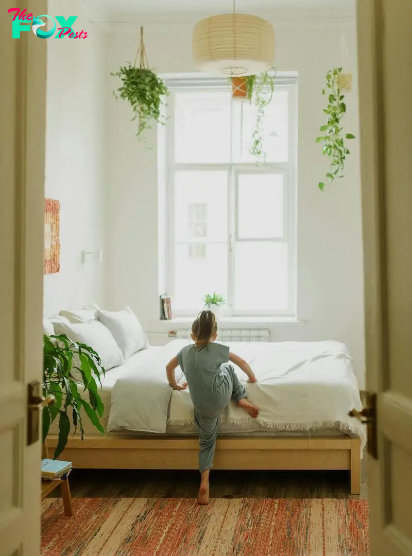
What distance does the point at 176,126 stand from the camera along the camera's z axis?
20.4 feet

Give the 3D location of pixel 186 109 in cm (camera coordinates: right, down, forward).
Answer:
(-20, -167, 622)

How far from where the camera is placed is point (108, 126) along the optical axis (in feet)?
19.4

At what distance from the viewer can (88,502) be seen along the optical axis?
329 centimetres

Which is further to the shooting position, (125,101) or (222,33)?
(125,101)

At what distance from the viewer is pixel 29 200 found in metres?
1.47

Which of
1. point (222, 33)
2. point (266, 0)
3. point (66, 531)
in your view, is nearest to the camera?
point (66, 531)

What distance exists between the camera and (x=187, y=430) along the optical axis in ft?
11.3

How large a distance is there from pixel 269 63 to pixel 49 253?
6.43ft

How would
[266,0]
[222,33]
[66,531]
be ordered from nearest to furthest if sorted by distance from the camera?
[66,531] < [222,33] < [266,0]

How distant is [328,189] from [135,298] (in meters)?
2.07

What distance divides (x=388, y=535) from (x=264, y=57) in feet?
9.92

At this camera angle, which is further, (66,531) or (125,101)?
(125,101)

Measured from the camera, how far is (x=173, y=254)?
6242 millimetres

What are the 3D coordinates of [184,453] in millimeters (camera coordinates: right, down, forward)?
(-117, 966, 3443)

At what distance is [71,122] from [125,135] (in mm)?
1047

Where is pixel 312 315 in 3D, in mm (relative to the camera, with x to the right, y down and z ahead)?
(989, 347, 5824)

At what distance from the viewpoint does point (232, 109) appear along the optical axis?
616cm

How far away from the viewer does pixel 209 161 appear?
623 centimetres

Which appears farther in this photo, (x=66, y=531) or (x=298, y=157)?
(x=298, y=157)

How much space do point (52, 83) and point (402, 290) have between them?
3.74 m

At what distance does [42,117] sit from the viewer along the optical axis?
154 cm

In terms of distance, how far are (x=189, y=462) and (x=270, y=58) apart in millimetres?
2415
